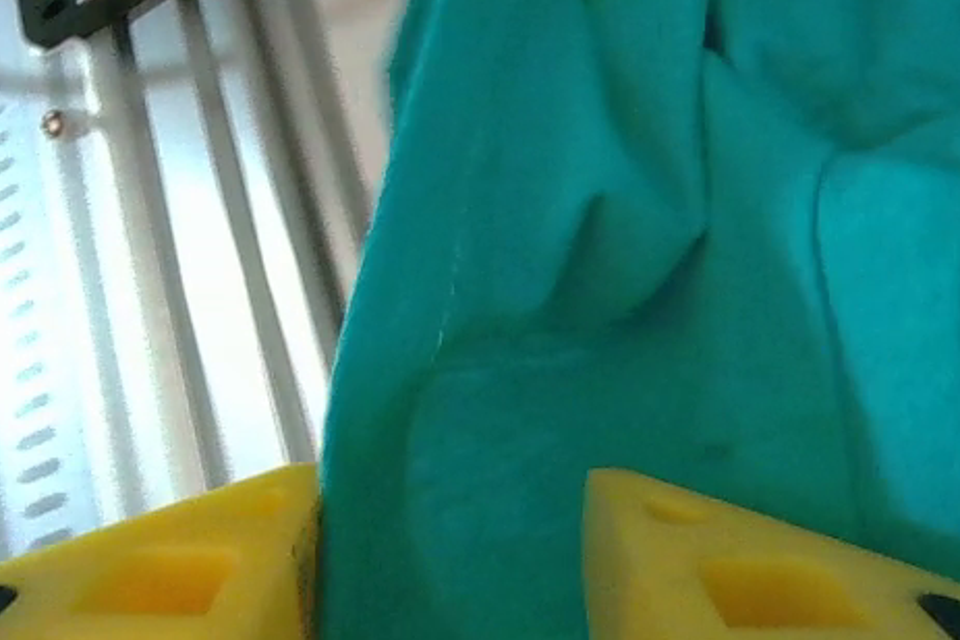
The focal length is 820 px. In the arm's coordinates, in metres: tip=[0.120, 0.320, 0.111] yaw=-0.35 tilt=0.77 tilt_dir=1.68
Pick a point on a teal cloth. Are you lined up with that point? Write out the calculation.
Teal cloth: at (749, 222)
Going straight down, the gripper lands at: (635, 446)
Error right in the picture ≈ 0.031 m
Error up in the picture ≈ 0.040 m
Picture right, in the arm's axes = (cos(yaw), sin(yaw)) = (cos(-0.35), sin(-0.35)) = (0.939, -0.343)
Picture up, in the arm's axes = (-sin(yaw), cos(yaw)) = (0.343, 0.939)
Move = error right · picture right + error up · picture up = 0.031 · (0.939, -0.343) + 0.040 · (0.343, 0.939) = (0.043, 0.027) m
Target = tip + move = (0.120, 0.320) + (0.043, 0.027) = (0.163, 0.347) m
Length of the move = √(0.043² + 0.027²) = 0.051 m
Lined up (within 0.02 m)? 0.051 ≥ 0.02, so no
